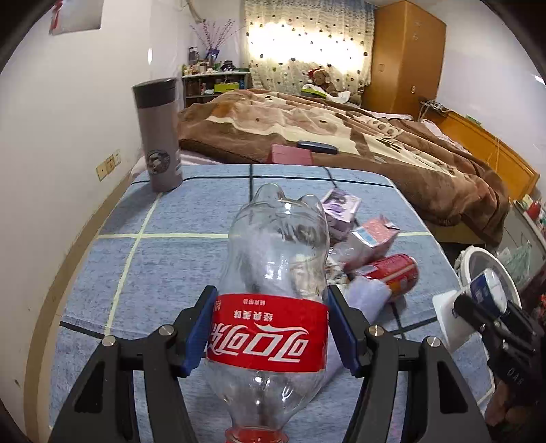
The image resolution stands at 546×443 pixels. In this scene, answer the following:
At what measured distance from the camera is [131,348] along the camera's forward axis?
6.1 cm

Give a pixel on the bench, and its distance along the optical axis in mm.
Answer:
[191,259], 241 mm

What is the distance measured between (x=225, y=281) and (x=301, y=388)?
63mm

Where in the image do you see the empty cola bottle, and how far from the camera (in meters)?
[273,290], 0.090 meters

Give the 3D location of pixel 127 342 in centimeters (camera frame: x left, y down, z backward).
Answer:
(5.9, 4.4, -6.3)

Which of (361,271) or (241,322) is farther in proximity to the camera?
(361,271)

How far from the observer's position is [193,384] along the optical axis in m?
0.142

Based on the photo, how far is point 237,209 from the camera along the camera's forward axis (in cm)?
31.5

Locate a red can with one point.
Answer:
(392, 273)

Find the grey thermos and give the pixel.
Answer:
(159, 136)

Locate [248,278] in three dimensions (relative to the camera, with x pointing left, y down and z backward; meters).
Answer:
(0.010, 0.020, -0.094)

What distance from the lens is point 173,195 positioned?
333mm

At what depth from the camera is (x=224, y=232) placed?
277mm

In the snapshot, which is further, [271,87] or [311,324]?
[271,87]

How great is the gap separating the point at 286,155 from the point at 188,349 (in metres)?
0.460

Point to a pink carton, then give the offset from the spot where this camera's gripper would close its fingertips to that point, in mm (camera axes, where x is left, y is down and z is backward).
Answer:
(374,235), offset (-119, -34, -91)

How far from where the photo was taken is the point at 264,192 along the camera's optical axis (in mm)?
129

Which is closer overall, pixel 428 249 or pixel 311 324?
pixel 311 324

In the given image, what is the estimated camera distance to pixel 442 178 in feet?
1.993

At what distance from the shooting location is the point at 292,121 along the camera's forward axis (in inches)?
33.16

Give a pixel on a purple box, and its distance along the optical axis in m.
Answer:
[341, 204], 0.284 m

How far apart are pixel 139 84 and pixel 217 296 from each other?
32.6cm

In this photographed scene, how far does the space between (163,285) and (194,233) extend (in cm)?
8.7
